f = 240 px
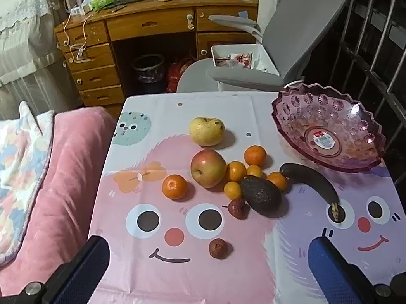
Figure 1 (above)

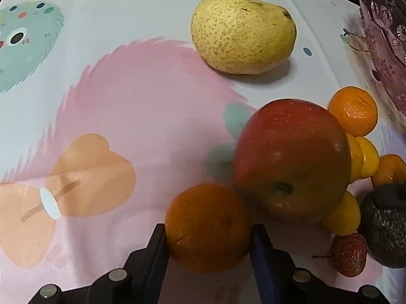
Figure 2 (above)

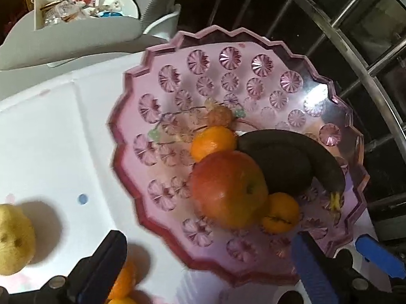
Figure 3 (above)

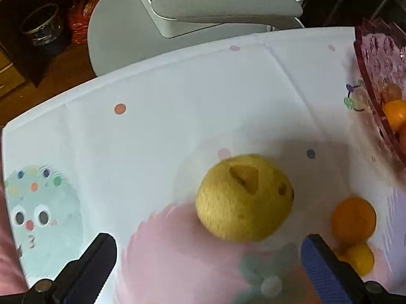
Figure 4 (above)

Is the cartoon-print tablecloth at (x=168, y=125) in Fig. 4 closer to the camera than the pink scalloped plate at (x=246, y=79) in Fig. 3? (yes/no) yes
